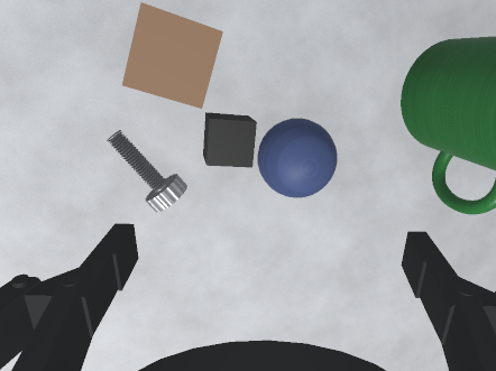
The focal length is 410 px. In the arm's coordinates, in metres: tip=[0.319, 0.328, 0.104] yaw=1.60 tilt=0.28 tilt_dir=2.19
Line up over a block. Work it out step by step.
Block: pixel (229, 140)
Spot straight below the gripper: (224, 156)
Gap right in the image ~ 0.000 m
Gap up in the image ~ 0.018 m
Image right, in the arm's axes = (cos(yaw), sin(yaw)) = (cos(1.60), sin(1.60)) = (-0.029, 1.000)
Image up, in the arm's axes = (-sin(yaw), cos(yaw)) = (-1.000, -0.029)
Move = gap right * image right + gap up * image up = 0.000 * (-0.029, 1.000) + 0.018 * (-1.000, -0.029) = (-0.018, -0.001) m
Goal = tip + move = (0.319, 0.328) + (-0.018, -0.001) = (0.301, 0.327) m
Distance to move = sqrt((-0.018)**2 + (-0.001)**2) = 0.018 m
Lined up before moving (within 0.02 m)? 0.018 < 0.02, so yes
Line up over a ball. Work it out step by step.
Ball: pixel (296, 157)
Spot straight below the gripper: (224, 156)
Gap right in the image ~ 0.040 m
Gap up in the image ~ 0.011 m
Image right, in the arm's axes = (cos(yaw), sin(yaw)) = (cos(1.60), sin(1.60)) = (-0.029, 1.000)
Image up, in the arm's axes = (-sin(yaw), cos(yaw)) = (-1.000, -0.029)
Move = gap right * image right + gap up * image up = 0.040 * (-0.029, 1.000) + 0.011 * (-1.000, -0.029) = (-0.012, 0.040) m
Goal = tip + move = (0.319, 0.328) + (-0.012, 0.040) = (0.307, 0.368) m
Distance to move = sqrt((-0.012)**2 + 0.040**2) = 0.042 m
Lined up before moving (within 0.02 m)? 0.042 >= 0.02, so no
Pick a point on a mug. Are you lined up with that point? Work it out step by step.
Mug: pixel (472, 108)
Spot straight below the gripper: (224, 156)
Gap right in the image ~ 0.142 m
Gap up in the image ~ 0.047 m
Image right, in the arm's axes = (cos(yaw), sin(yaw)) = (cos(1.60), sin(1.60)) = (-0.029, 1.000)
Image up, in the arm's axes = (-sin(yaw), cos(yaw)) = (-1.000, -0.029)
Move = gap right * image right + gap up * image up = 0.142 * (-0.029, 1.000) + 0.047 * (-1.000, -0.029) = (-0.051, 0.141) m
Goal = tip + move = (0.319, 0.328) + (-0.051, 0.141) = (0.268, 0.469) m
Distance to move = sqrt((-0.051)**2 + 0.141**2) = 0.150 m
Lined up (within 0.02 m)? 0.150 >= 0.02, so no
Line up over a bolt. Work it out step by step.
Bolt: pixel (159, 185)
Spot straight below the gripper: (224, 156)
Gap right in the image ~ -0.046 m
Gap up in the image ~ -0.015 m
Image right, in the arm's axes = (cos(yaw), sin(yaw)) = (cos(1.60), sin(1.60)) = (-0.029, 1.000)
Image up, in the arm's axes = (-sin(yaw), cos(yaw)) = (-1.000, -0.029)
Move = gap right * image right + gap up * image up = -0.046 * (-0.029, 1.000) + (-0.015) * (-1.000, -0.029) = (0.016, -0.046) m
Goal = tip + move = (0.319, 0.328) + (0.016, -0.046) = (0.335, 0.282) m
Distance to move = sqrt(0.016**2 + (-0.046)**2) = 0.049 m
Lined up before moving (within 0.02 m)? 0.049 >= 0.02, so no
